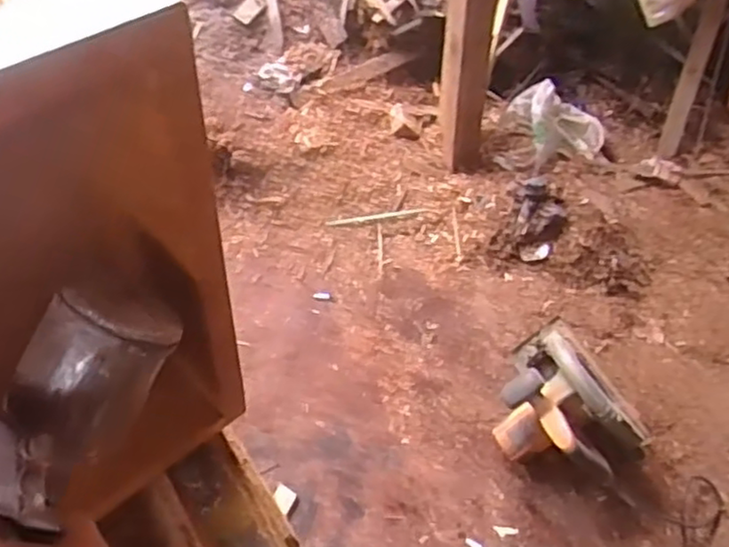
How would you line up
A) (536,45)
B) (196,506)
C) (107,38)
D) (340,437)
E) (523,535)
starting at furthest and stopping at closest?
1. (536,45)
2. (340,437)
3. (523,535)
4. (196,506)
5. (107,38)

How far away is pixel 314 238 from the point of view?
1.74 m

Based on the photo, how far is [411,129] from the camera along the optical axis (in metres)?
1.87

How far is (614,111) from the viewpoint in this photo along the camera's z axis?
6.303 ft

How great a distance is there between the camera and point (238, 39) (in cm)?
192.6

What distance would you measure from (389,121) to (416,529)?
1047 millimetres

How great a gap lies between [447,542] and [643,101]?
1.27m

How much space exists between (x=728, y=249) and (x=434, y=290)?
0.69 m

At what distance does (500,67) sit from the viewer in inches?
79.27

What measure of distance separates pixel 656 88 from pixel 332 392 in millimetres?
1183

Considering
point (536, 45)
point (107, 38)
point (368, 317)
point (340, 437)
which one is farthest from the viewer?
point (536, 45)

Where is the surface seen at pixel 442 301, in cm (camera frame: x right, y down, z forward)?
(17.8, 6.4, 160.8)

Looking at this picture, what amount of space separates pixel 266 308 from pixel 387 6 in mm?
892

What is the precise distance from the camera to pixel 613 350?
148.4 centimetres

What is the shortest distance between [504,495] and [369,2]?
131.7 cm

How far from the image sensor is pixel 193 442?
561 millimetres

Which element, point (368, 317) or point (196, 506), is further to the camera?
point (368, 317)

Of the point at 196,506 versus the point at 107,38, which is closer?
the point at 107,38

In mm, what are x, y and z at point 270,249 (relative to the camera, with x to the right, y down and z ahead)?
(-233, -58, 1746)

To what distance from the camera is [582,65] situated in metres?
1.95

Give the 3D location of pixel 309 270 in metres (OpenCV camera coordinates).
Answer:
(-0.134, -0.008, 1.723)

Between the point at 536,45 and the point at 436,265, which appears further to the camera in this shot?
the point at 536,45

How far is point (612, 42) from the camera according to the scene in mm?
1905
